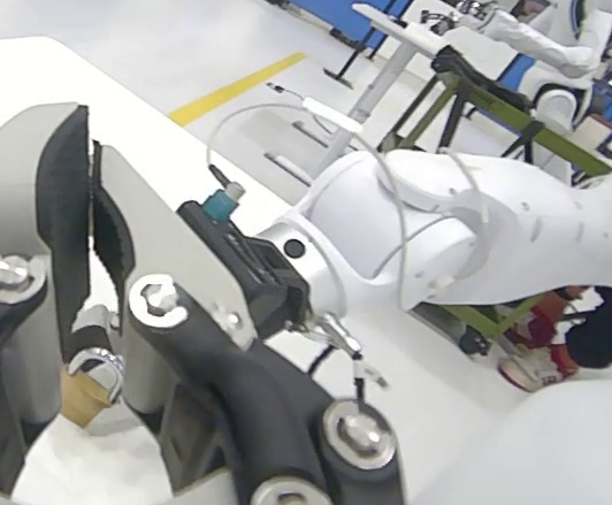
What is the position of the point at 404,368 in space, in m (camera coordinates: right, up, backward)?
(0.316, -0.388, -2.176)

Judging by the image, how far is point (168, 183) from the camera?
67.3 cm

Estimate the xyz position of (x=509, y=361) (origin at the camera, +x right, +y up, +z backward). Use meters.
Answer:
(0.799, -0.432, -2.733)

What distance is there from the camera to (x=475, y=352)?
2635 mm

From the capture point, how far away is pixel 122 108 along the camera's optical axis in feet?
2.45

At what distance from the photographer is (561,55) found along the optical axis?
2214 millimetres

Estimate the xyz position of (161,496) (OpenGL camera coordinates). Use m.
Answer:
(-0.091, -0.159, -0.373)

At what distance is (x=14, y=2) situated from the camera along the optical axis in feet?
7.44

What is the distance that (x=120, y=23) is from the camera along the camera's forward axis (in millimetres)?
2928

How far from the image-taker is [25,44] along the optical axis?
70.8cm

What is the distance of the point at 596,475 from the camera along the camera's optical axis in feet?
1.05

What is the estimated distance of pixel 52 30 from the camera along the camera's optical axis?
2314 millimetres
